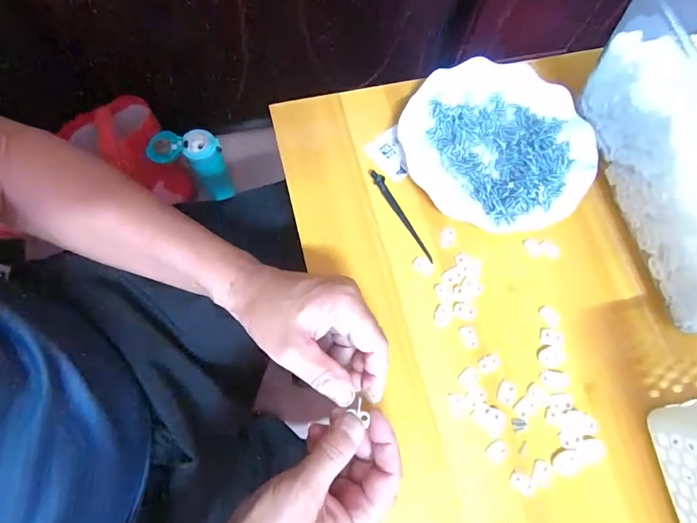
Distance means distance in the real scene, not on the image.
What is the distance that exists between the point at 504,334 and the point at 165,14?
64.6cm

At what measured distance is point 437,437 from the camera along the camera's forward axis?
333mm

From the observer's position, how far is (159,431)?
381 millimetres

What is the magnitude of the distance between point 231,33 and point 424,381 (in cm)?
60.7

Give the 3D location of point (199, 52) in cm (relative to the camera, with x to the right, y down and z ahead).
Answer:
(-24.9, -34.9, 66.6)

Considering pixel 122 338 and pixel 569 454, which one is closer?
pixel 569 454

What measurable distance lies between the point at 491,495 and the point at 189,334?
318mm

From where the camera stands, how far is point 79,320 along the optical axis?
36.5cm

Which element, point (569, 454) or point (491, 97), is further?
point (491, 97)

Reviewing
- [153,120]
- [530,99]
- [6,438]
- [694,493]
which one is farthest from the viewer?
[153,120]

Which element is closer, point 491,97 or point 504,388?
point 504,388

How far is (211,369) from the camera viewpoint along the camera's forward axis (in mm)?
419

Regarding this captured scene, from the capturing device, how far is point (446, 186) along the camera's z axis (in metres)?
0.385

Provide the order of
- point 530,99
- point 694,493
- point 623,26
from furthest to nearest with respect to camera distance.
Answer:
point 530,99
point 623,26
point 694,493

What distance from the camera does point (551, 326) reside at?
1.168 feet

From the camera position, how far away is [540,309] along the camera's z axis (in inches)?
14.27

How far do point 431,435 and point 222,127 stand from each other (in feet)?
2.671

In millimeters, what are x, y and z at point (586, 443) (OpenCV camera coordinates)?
(198, 151, 331)

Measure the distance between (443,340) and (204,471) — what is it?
0.275 metres

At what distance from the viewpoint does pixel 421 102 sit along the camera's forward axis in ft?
1.310

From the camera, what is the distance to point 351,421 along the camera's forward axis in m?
0.285

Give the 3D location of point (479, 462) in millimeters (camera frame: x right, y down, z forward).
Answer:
(107, 164, 325)

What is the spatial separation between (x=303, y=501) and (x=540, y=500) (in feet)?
0.646
